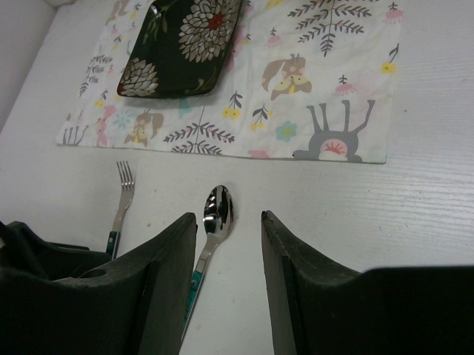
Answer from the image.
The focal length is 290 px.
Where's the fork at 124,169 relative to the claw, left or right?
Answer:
Left
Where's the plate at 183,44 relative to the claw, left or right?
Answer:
Left
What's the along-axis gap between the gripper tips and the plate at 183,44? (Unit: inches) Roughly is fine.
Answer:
15 inches
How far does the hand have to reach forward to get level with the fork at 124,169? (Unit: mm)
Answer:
213 millimeters
